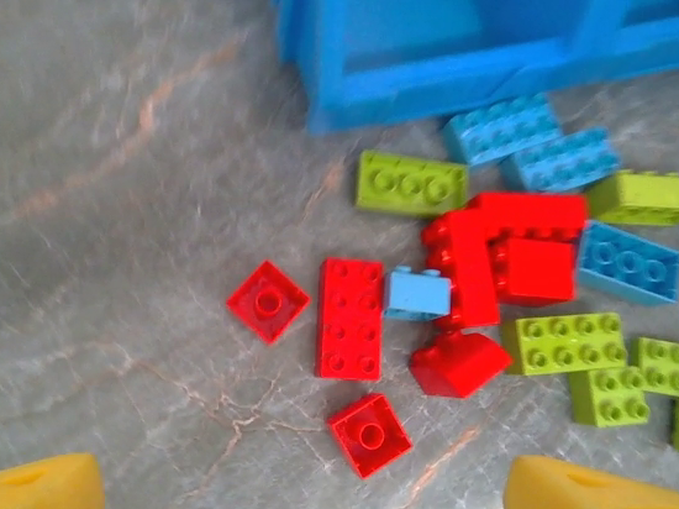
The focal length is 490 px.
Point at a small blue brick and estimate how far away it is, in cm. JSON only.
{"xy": [417, 293], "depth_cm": 25.1}
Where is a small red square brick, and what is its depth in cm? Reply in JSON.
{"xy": [369, 433], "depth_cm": 25.3}
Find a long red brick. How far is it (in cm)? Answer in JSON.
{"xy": [348, 316], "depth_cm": 25.6}
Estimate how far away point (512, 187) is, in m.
0.296
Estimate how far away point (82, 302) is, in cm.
25.8
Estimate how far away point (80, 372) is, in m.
0.253
